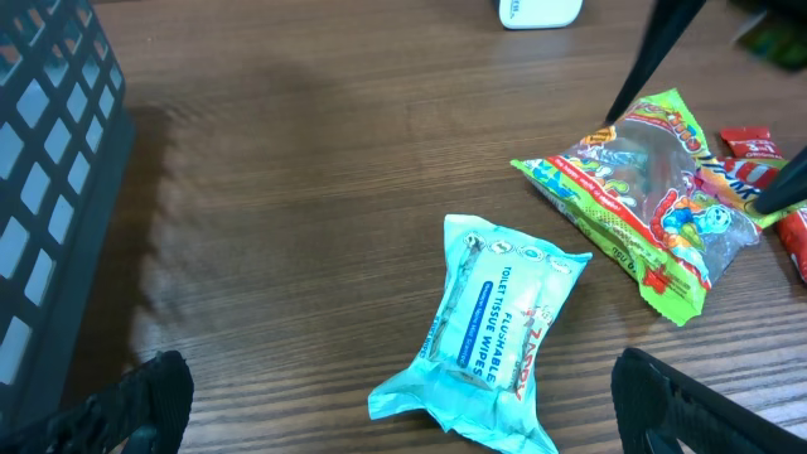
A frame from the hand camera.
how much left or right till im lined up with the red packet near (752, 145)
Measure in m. Right: 0.267 metres.
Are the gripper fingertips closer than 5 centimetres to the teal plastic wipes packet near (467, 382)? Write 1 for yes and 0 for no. 0
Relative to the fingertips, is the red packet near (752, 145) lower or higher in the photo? Higher.
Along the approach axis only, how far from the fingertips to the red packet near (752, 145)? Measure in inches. 9.3 inches.
